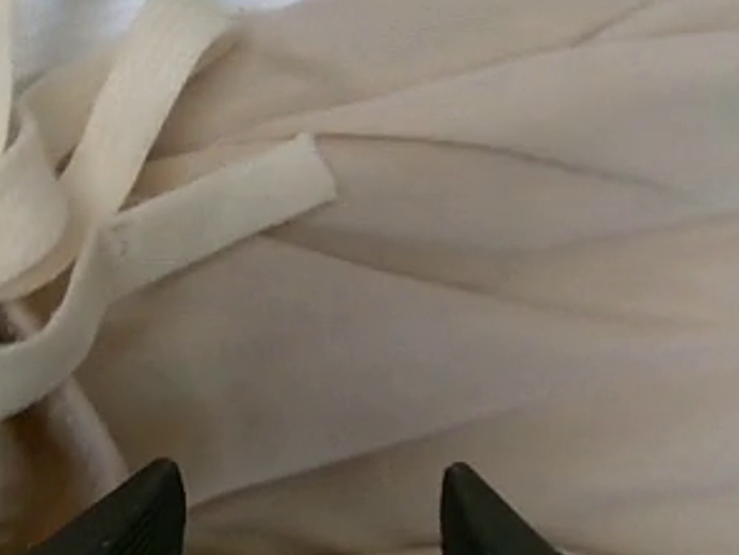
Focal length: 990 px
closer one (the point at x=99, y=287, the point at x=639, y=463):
The point at x=99, y=287.
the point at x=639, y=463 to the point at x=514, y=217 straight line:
68 millimeters.
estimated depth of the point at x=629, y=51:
194 millimeters.
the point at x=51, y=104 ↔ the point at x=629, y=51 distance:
108 millimeters.
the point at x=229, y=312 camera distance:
191 millimeters.
